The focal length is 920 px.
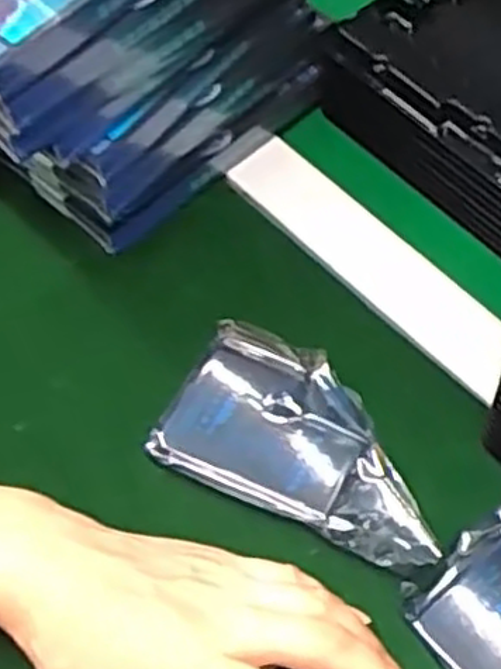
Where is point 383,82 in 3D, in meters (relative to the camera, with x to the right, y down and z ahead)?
(0.072, -0.131, 0.508)

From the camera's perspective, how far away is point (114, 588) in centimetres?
35.2

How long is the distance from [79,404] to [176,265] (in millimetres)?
97

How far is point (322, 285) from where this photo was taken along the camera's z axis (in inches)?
18.95

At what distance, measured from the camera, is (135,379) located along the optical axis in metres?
0.47

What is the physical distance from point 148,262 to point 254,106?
0.344ft

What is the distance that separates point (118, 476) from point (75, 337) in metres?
0.08

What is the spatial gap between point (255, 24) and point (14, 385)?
0.712 ft

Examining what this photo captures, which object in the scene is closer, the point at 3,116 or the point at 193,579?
the point at 193,579

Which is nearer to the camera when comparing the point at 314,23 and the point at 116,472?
the point at 116,472

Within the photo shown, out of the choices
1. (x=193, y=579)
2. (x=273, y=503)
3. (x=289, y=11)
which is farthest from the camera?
(x=289, y=11)

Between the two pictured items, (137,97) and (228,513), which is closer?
(228,513)

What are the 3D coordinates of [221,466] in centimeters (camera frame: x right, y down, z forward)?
(-1.3, 6.3, 43.3)

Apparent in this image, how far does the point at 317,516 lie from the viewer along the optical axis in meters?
0.41

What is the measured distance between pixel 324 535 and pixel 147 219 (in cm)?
20.3

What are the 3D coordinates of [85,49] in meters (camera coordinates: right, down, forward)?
(-0.068, -0.117, 0.427)

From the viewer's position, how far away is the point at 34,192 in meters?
0.54

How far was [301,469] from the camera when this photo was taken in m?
0.42

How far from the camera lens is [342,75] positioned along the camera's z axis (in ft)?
1.79

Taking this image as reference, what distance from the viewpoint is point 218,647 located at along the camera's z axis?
0.34 m

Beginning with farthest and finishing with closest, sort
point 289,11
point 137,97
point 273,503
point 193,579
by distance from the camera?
point 289,11 > point 137,97 > point 273,503 > point 193,579

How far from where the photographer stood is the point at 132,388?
0.46 metres

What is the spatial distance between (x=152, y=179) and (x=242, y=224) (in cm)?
5.2
